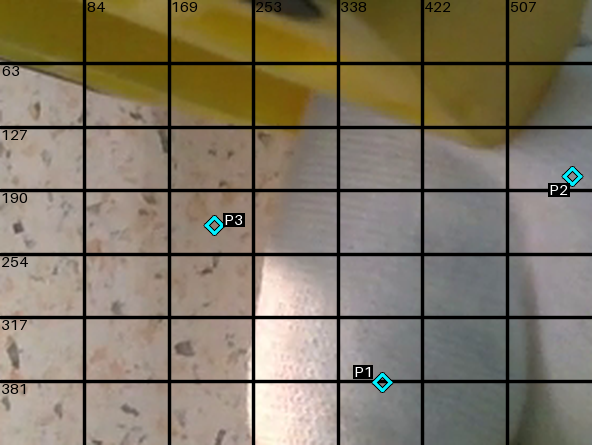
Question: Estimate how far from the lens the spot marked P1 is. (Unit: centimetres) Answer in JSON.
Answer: {"estimate_cm": 7.2}

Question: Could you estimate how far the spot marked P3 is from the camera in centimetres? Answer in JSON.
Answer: {"estimate_cm": 13.2}

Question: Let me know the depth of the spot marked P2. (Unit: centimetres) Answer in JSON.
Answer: {"estimate_cm": 7.4}

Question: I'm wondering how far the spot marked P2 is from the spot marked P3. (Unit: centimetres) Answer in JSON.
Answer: {"estimate_cm": 6.9}

